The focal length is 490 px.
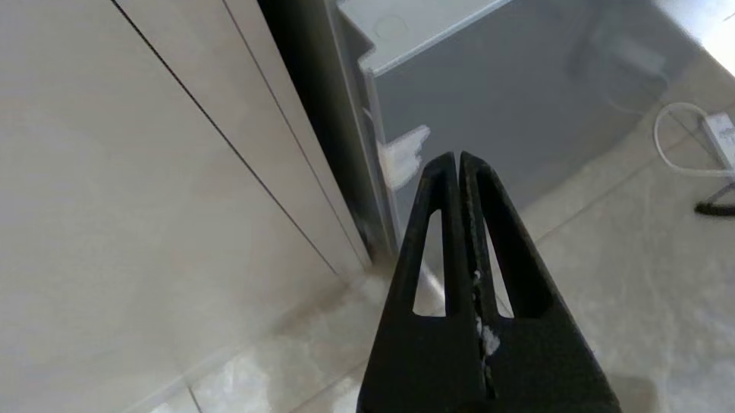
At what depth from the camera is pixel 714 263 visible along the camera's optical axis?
0.948 meters

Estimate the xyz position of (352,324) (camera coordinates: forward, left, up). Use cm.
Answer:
(98.7, 2.7, -22.9)

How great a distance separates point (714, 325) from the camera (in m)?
0.905

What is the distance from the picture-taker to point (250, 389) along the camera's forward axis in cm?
96.3

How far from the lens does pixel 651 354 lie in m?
0.902

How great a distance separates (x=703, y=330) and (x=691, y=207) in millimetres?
257

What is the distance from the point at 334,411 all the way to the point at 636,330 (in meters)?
0.589

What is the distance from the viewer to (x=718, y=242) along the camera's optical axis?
3.161 feet

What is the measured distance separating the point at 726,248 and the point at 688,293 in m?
0.135

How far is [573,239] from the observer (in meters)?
1.002

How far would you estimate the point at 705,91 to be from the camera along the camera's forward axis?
1.106m

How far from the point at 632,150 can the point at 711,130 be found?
0.191 meters

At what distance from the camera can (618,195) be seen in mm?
1026

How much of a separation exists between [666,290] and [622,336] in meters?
0.134

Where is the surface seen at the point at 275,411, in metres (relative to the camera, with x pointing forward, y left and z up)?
(0.948, 0.165, -0.375)

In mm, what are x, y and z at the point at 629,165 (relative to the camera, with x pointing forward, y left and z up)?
(1050, -578, 90)

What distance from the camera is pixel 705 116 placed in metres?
1.077

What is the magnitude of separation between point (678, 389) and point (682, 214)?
13.93 inches
